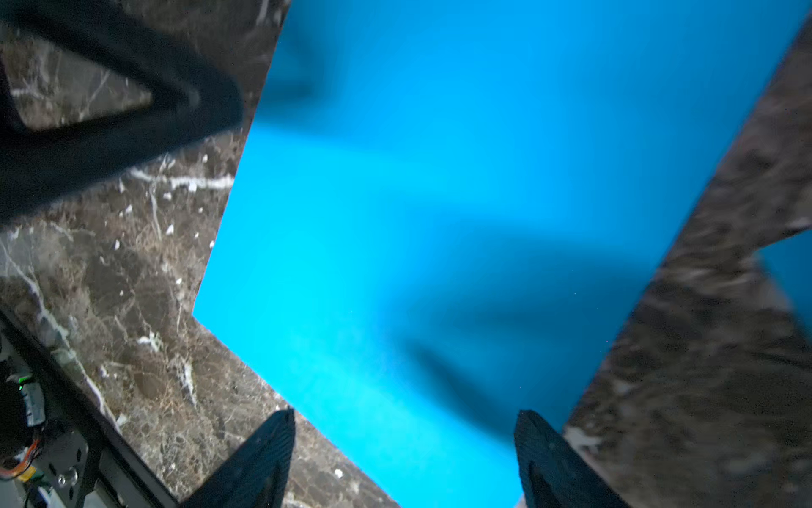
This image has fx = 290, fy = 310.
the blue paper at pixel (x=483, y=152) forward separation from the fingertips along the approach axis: 5cm.
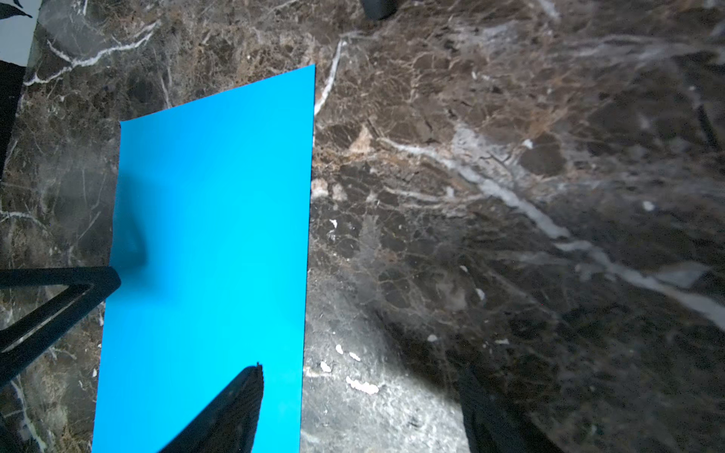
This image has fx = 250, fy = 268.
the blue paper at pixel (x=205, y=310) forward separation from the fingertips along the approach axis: 7cm.
